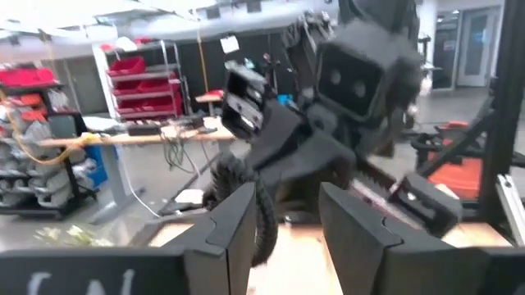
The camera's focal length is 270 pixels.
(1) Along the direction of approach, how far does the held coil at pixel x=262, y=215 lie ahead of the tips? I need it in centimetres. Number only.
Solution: 2.5
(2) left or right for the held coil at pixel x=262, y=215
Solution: left
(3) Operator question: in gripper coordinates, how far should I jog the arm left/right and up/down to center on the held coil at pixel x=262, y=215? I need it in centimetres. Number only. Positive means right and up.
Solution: [-1.2, -2.6]
